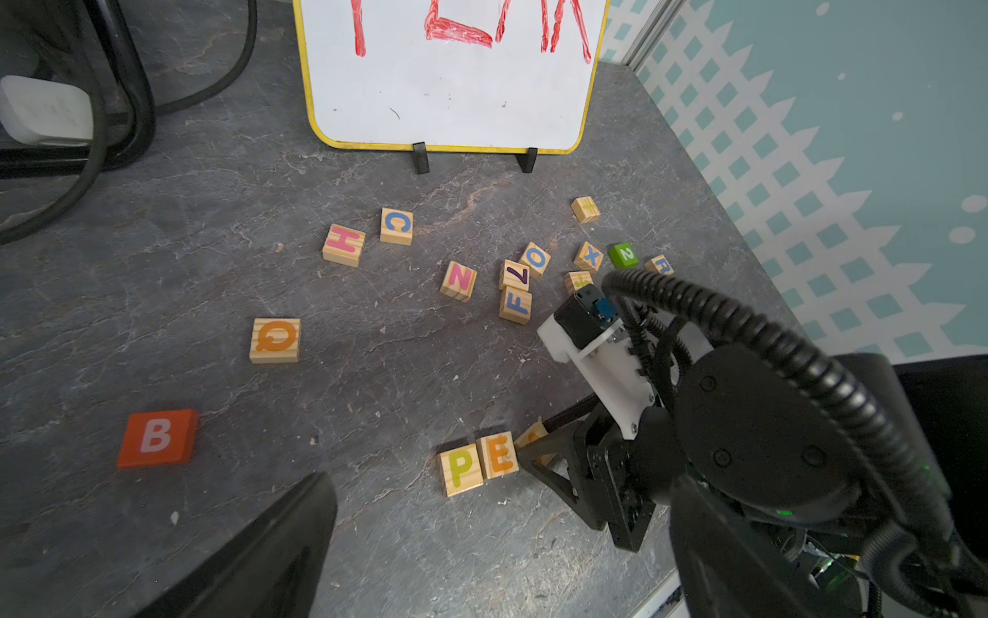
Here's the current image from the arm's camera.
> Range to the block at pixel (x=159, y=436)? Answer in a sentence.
I'd estimate 212 millimeters.
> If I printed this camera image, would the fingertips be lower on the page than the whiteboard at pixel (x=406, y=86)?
Yes.
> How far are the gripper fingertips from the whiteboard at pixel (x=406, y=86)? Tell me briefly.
About 367 millimeters straight-line.
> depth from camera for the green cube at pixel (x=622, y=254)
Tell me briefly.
454 millimeters.
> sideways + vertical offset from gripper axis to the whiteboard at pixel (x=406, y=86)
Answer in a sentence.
You'd move 92 millimeters left and 110 millimeters up.
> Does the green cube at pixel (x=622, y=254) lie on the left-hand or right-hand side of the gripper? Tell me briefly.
Right, I think.
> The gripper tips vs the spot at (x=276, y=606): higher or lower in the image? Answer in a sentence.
The gripper tips are higher in the image.
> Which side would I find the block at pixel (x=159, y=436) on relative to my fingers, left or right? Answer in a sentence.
Pretty sure it's left.
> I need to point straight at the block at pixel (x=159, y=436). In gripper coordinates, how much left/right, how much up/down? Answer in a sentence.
The in-plane displacement from the gripper axis to the block at pixel (x=159, y=436) amounts to 208 millimeters left and 78 millimeters down.
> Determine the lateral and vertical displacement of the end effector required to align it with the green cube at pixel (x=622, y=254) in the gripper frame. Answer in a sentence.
Move the gripper 164 millimeters right and 67 millimeters down.
